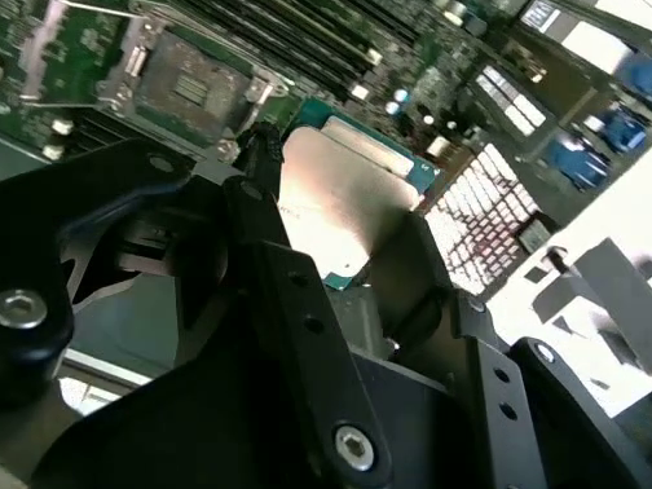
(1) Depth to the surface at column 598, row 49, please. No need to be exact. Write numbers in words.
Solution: thirty-two centimetres
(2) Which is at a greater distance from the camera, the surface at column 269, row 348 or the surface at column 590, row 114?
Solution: the surface at column 590, row 114
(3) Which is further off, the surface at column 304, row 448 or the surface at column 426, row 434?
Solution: the surface at column 426, row 434
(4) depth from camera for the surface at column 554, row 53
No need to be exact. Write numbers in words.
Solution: twenty-five centimetres
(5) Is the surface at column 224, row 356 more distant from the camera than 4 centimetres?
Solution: yes
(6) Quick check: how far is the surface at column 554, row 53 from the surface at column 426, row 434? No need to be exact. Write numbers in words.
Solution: twenty-three centimetres
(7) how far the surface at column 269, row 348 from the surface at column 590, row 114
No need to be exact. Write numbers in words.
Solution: twenty centimetres
